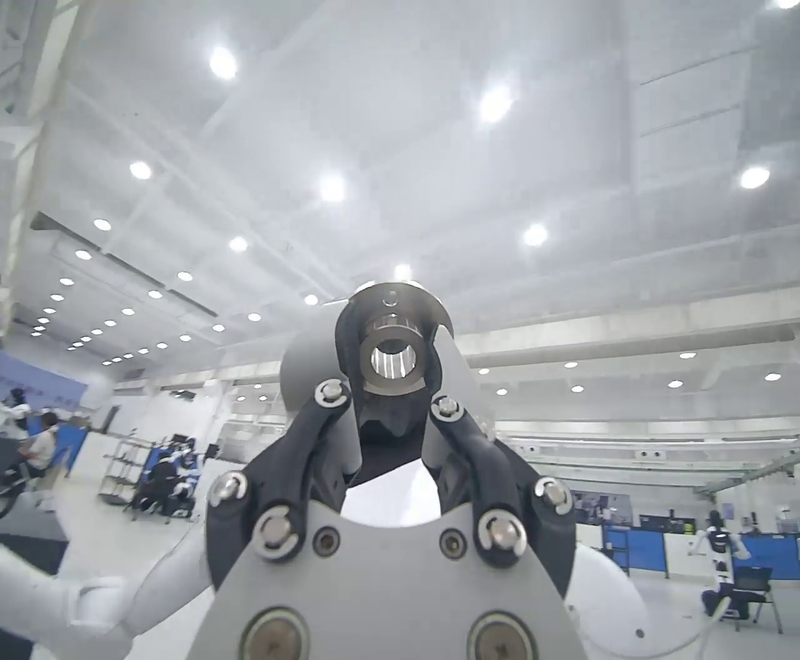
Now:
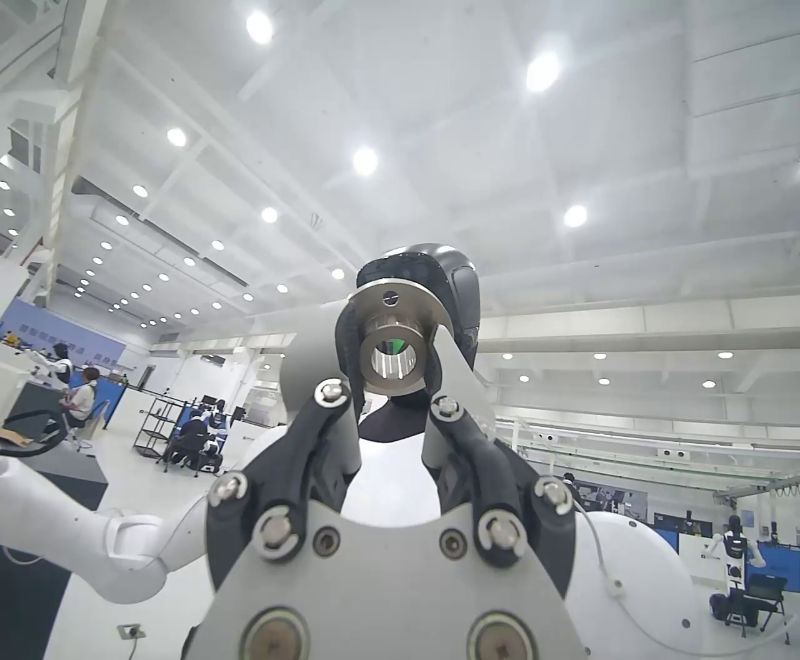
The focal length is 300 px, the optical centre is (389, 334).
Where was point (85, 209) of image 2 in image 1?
[44, 245]
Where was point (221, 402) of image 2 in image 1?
[192, 441]
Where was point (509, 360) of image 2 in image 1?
[485, 375]
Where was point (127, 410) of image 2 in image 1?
[90, 455]
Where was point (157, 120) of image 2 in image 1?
[120, 154]
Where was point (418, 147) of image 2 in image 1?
[383, 175]
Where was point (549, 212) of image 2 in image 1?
[510, 231]
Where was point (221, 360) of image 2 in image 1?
[191, 395]
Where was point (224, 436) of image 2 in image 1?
[196, 477]
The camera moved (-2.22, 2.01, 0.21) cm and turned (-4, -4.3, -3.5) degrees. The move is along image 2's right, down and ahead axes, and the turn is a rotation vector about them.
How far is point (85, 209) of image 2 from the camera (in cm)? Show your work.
In image 1: (44, 245)
Lens distortion: too large to triangulate
Depth ≈ 580.5 cm
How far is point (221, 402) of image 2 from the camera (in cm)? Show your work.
In image 1: (192, 441)
Lens distortion: small
Corrected for the turn = (192, 441) rotated by (4, 4.3, 3.5) degrees = (221, 403)
Parallax in y = 403 − 402 = 1 px, too small to triangulate
Depth ≈ 692.2 cm
